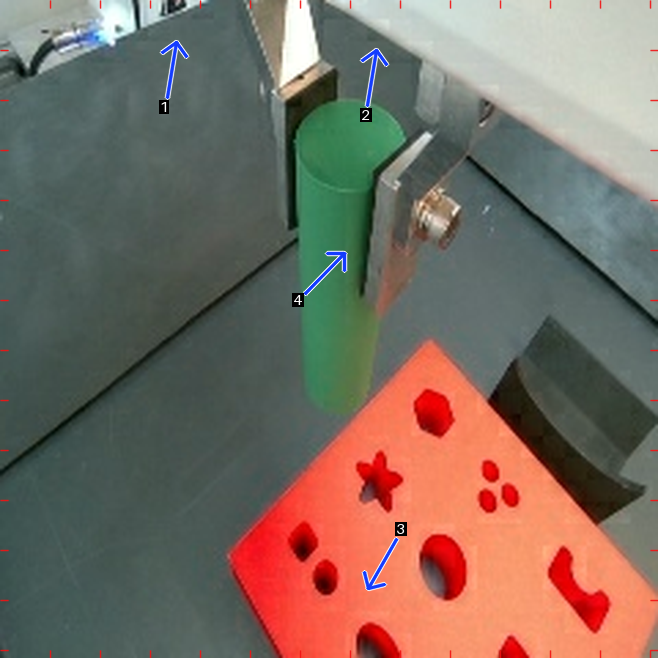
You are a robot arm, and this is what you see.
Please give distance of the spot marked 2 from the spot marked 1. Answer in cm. 25.5
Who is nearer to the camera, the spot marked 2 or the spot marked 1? spot marked 1
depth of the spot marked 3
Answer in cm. 30.3
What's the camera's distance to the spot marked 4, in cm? 12.9
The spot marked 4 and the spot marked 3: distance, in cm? 23.4
